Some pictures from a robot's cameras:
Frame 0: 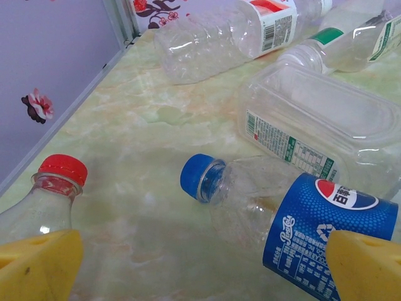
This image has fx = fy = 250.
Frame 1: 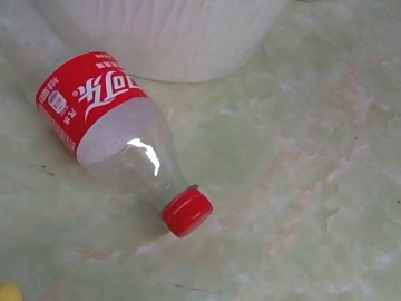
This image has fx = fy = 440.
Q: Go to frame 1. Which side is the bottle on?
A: left
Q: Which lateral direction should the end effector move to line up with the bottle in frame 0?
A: right
